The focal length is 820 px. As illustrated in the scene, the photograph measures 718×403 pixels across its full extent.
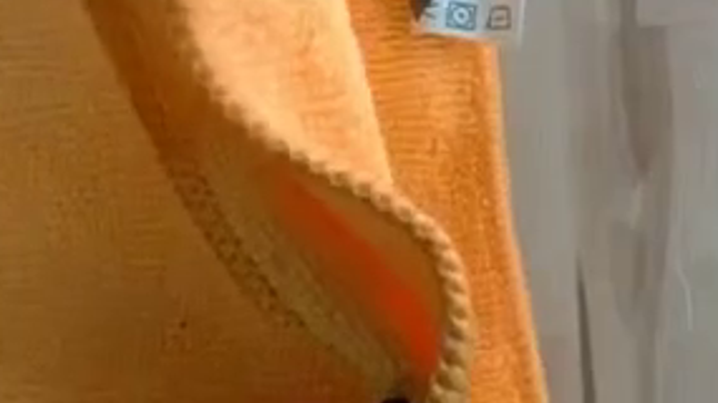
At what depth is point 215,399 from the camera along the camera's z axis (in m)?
0.137

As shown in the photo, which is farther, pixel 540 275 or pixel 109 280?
pixel 540 275

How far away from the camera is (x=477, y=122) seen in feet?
0.516

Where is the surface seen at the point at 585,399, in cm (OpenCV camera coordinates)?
(4.7, 4.1, 16.5)

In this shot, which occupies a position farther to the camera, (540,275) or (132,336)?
(540,275)

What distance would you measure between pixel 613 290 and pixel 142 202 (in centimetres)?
9.6

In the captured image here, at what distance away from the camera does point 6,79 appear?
14.1 centimetres

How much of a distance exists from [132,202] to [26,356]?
0.031 m

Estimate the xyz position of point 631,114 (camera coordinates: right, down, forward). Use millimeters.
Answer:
(57, -18, 173)

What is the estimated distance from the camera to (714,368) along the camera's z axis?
0.171 m

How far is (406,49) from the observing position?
156 mm

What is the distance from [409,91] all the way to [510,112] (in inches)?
0.98

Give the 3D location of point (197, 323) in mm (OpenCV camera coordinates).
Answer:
(-28, 21, 139)

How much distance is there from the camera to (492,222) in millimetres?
155

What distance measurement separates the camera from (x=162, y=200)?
0.466ft

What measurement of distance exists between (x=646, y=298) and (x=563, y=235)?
2.3cm

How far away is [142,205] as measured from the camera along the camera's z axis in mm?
141

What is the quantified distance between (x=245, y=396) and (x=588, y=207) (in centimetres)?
8.1

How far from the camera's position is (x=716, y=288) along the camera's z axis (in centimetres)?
17.3

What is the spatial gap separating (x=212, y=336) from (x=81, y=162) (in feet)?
0.122

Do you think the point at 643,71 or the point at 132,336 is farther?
the point at 643,71
